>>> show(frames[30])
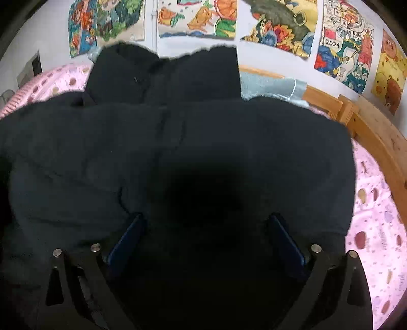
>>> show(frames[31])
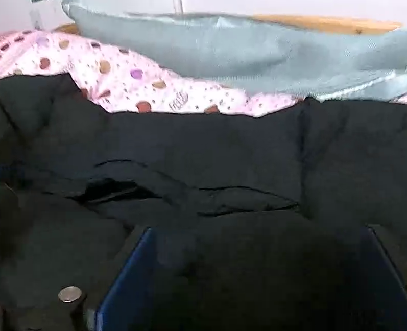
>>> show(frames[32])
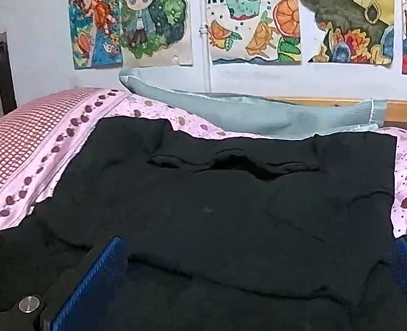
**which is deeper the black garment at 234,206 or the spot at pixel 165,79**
The spot at pixel 165,79 lies farther out.

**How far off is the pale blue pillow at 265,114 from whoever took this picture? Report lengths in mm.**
Depth: 743 millimetres.

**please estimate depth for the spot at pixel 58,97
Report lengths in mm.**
Estimated at 622 millimetres.

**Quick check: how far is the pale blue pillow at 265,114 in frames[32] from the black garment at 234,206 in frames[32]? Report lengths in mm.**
approx 462 millimetres

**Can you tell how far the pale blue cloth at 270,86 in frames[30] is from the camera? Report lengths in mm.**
The depth is 339 millimetres.

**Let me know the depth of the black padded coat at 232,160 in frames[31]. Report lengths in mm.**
Roughly 216 millimetres.

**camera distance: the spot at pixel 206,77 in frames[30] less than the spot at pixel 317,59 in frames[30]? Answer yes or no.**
Yes.

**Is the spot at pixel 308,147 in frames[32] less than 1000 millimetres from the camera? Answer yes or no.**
Yes.

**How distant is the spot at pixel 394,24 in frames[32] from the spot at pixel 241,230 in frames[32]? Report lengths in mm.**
Straight line: 705 millimetres.

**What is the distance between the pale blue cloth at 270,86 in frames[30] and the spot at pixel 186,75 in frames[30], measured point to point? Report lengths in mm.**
Just about 273 millimetres.

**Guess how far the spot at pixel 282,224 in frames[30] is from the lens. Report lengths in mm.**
Depth: 97 millimetres.

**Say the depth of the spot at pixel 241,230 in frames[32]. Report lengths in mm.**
That's 299 millimetres.

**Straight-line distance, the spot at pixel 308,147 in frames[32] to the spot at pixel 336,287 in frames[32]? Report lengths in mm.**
271 millimetres

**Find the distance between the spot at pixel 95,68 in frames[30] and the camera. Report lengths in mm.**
I'd say 153 millimetres.

